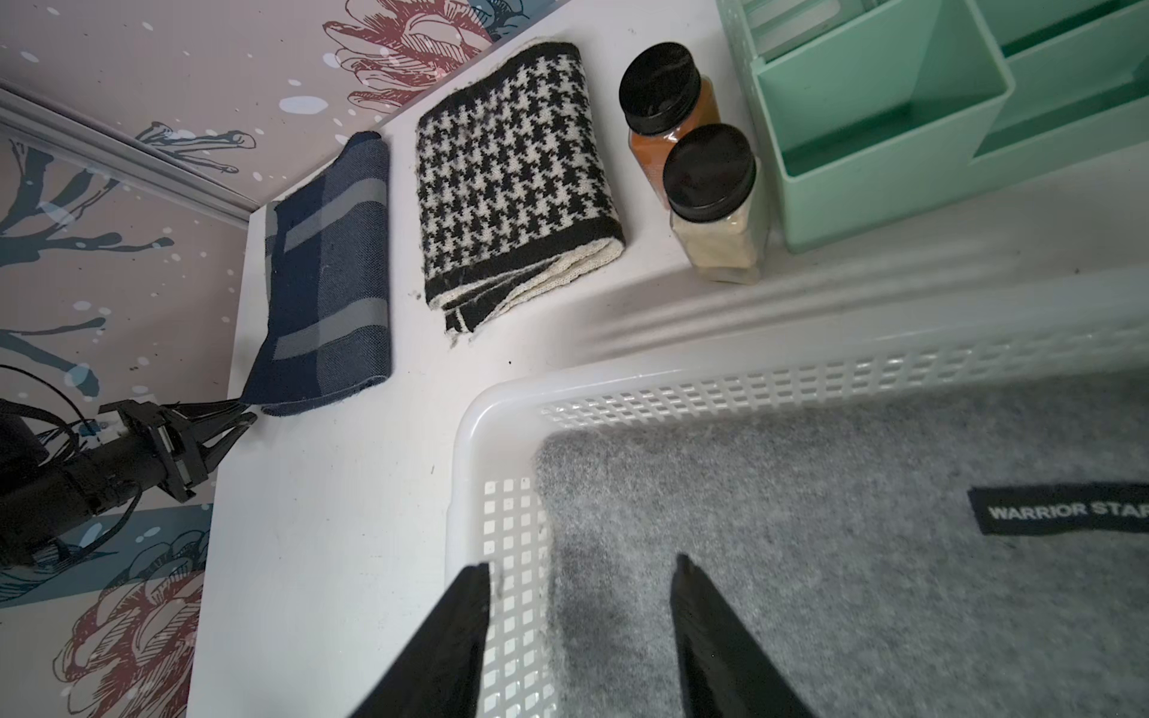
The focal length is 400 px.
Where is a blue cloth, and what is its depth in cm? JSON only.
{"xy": [325, 352], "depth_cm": 46.4}
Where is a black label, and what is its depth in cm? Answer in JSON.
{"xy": [1047, 510], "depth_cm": 15.7}
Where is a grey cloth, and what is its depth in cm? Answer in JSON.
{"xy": [903, 614], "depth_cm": 17.4}
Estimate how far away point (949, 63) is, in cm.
18.9
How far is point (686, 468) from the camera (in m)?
0.226
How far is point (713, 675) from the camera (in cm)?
6.7
